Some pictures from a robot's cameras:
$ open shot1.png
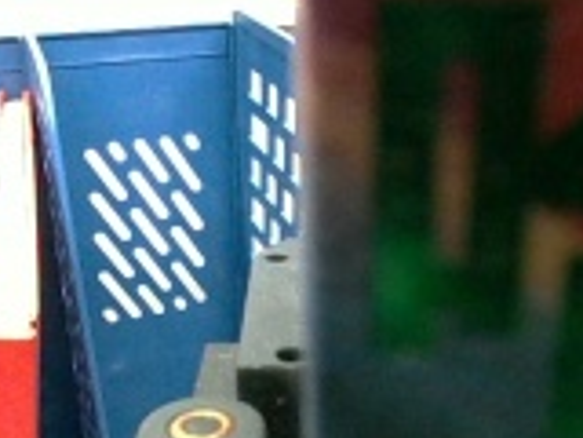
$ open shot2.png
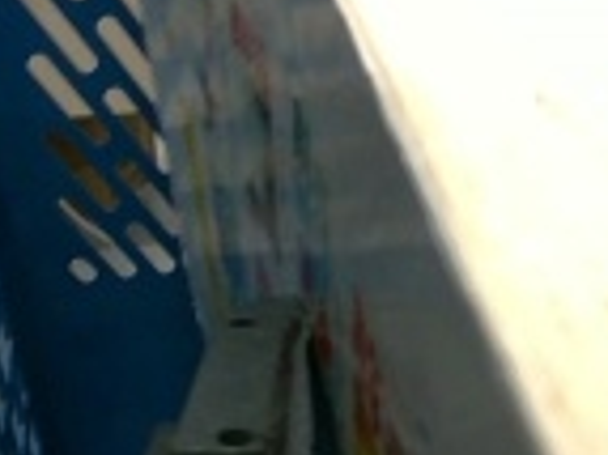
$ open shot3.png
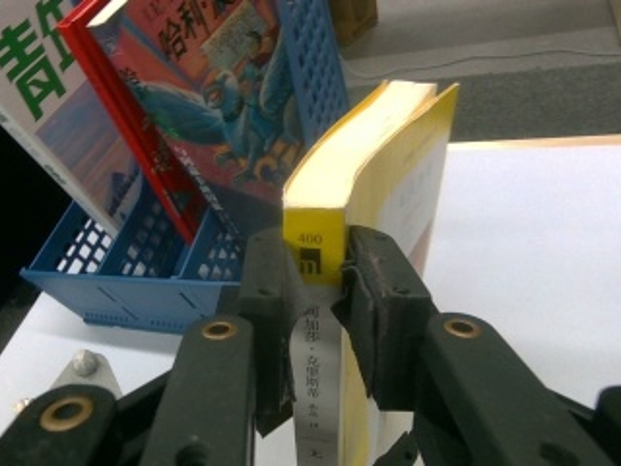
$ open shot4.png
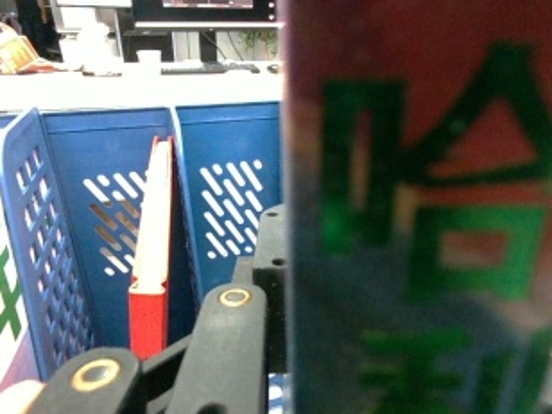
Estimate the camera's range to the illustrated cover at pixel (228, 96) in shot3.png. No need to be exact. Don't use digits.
Thirteen inches
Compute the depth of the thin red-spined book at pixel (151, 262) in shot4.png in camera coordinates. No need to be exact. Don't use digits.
Six inches
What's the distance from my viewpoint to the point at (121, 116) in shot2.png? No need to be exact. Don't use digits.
Nine inches
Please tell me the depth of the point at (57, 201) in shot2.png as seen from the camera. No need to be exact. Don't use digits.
Ten inches
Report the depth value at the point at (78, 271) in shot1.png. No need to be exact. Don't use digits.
Nine inches
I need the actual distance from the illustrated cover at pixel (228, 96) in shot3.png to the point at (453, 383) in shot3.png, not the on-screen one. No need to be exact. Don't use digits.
Twelve inches
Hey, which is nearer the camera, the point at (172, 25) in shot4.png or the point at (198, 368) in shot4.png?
The point at (198, 368) in shot4.png
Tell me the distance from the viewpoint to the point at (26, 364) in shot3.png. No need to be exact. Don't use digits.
Sixteen inches
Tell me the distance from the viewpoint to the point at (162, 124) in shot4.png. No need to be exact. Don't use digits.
Eleven inches
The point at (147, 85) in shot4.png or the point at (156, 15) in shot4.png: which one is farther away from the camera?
The point at (156, 15) in shot4.png
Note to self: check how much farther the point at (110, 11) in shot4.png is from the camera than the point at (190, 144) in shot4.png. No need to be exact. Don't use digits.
One hundred forty-three inches
